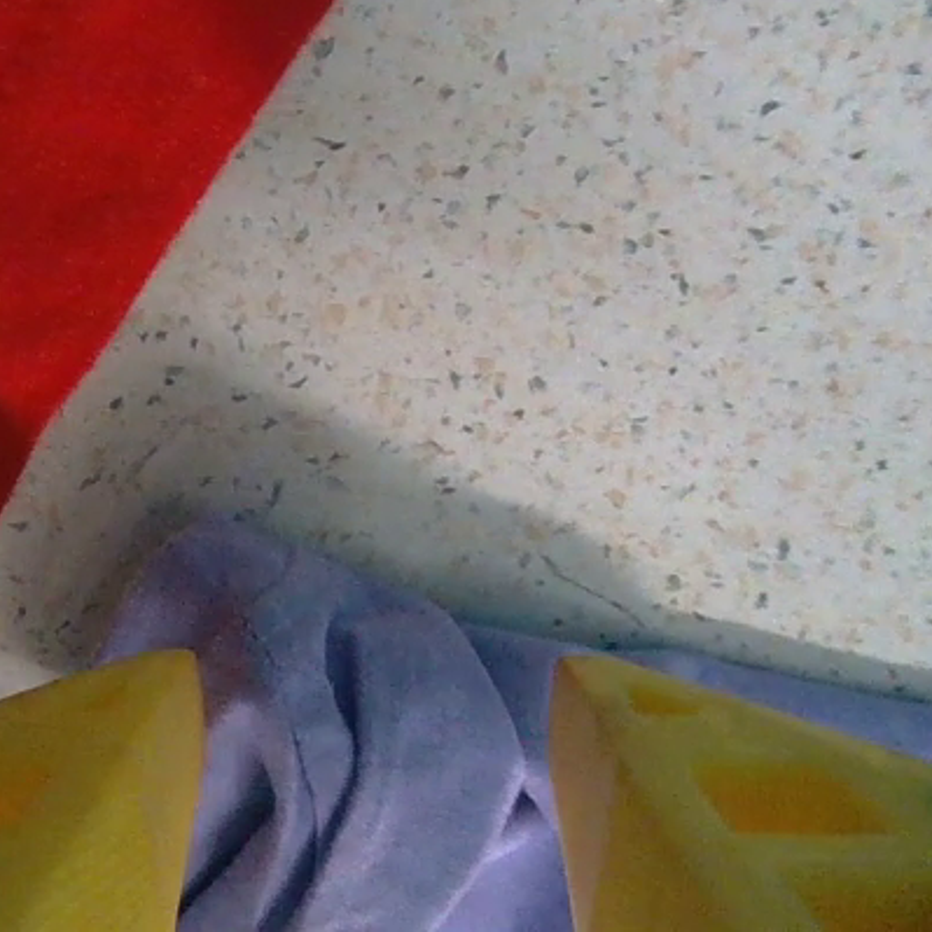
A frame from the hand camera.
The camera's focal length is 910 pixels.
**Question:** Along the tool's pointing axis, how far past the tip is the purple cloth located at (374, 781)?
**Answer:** Roughly 13 millimeters ahead of the tips.

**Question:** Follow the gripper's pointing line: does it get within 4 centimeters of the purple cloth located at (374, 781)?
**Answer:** yes

